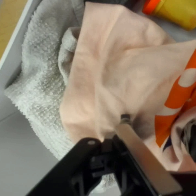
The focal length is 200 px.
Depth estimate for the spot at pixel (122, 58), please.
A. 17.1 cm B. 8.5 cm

A

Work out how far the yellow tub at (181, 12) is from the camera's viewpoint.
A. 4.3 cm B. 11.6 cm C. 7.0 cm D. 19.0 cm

D

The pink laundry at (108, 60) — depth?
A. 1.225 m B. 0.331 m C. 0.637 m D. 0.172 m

D

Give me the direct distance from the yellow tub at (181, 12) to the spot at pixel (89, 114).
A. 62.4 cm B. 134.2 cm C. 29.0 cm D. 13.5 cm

D

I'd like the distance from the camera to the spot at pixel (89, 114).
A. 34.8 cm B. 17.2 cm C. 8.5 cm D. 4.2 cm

B

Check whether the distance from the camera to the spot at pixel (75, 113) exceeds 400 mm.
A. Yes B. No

B

